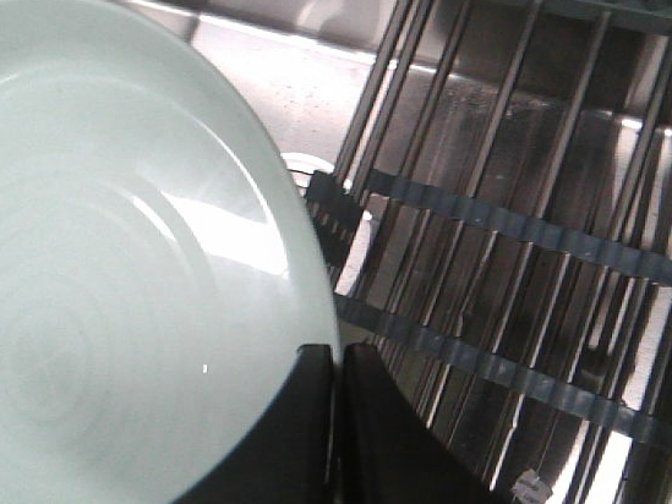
**Does the spot at pixel x=83, y=466 fall at a range of less than 0.1 meters from the camera? True or false?**
false

**If you measured straight from the spot at pixel x=643, y=434 to the spot at pixel x=312, y=285 with a ruler, what would you get? Report lengths in metres.**
I'd say 0.224 meters.

**Distance, the spot at pixel x=475, y=115 to the spot at pixel x=626, y=422? Report lengths in metres.**
That's roughly 0.207 meters.

**Which object lies further away from the lens, the spot at pixel x=312, y=285 or the spot at pixel x=626, y=422?**
The spot at pixel x=626, y=422 sits farther back.

**What's the camera's distance to the spot at pixel x=295, y=332? Report lengths in metres.**
Estimated at 0.154 meters.

**Depth of the spot at pixel x=643, y=434 from the viewer? Report lengths in metres.**
The depth is 0.294 meters.

**What's the depth to the spot at pixel x=475, y=115? Report lengths in metres.**
0.400 meters from the camera.

